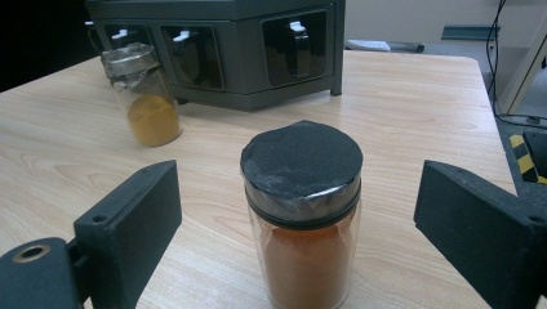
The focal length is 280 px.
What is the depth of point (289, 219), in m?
0.110
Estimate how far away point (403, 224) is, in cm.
21.1
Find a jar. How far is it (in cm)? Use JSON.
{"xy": [133, 70], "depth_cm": 27.7}
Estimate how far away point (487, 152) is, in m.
0.273
